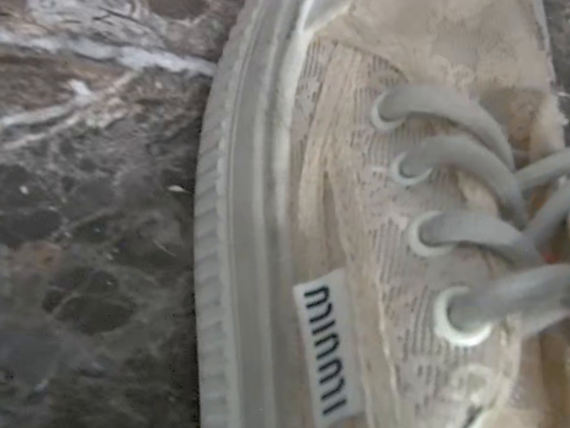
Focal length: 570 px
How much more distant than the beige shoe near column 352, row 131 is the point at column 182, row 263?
4 centimeters

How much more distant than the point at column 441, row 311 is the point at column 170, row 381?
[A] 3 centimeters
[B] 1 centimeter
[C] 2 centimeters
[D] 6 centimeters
[D]

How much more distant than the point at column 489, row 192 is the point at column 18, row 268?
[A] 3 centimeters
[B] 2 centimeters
[A]

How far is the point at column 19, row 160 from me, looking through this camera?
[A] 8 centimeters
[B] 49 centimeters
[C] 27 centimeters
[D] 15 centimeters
[D]

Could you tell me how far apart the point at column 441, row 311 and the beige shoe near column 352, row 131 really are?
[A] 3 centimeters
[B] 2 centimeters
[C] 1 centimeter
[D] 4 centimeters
[D]

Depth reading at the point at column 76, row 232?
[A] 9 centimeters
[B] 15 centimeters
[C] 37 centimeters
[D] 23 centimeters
[B]

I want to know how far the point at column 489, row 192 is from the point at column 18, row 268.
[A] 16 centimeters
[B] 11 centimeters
[B]

